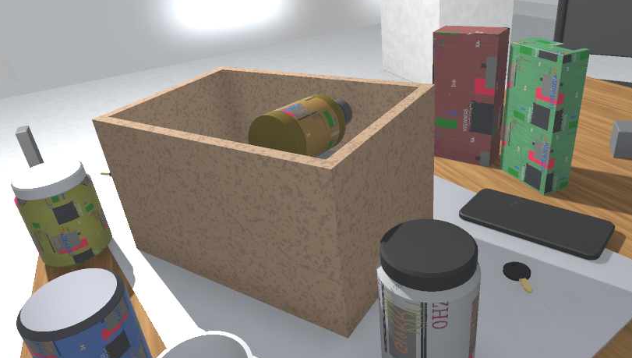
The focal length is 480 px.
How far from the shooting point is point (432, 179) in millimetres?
535

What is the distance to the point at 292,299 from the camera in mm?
446

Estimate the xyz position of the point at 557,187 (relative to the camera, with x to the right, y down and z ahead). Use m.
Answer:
(0.303, 0.011, 0.600)

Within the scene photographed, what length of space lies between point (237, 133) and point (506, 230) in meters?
0.372

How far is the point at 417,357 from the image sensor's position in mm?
328

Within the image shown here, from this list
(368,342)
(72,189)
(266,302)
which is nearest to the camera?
(368,342)

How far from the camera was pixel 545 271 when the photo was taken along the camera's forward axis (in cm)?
47.3

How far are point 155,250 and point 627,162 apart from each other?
626mm

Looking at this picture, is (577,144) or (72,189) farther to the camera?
(577,144)

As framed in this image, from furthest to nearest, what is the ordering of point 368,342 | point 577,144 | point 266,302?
point 577,144
point 266,302
point 368,342

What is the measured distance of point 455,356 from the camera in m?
0.327

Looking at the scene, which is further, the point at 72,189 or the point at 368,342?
the point at 72,189

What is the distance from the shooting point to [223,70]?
62.9cm

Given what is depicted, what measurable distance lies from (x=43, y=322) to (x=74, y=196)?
23.8 cm

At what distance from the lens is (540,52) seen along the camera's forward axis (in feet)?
1.788

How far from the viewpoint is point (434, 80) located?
2.194ft

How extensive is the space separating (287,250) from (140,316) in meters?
0.183

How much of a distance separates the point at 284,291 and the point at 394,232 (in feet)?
0.509

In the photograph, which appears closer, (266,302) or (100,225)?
(266,302)

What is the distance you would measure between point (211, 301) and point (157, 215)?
0.369ft

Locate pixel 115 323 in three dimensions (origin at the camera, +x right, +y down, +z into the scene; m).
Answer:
(-0.144, 0.103, 0.340)

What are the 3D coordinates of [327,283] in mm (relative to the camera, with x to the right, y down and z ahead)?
(10, 89, 405)

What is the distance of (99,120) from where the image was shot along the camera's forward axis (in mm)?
497
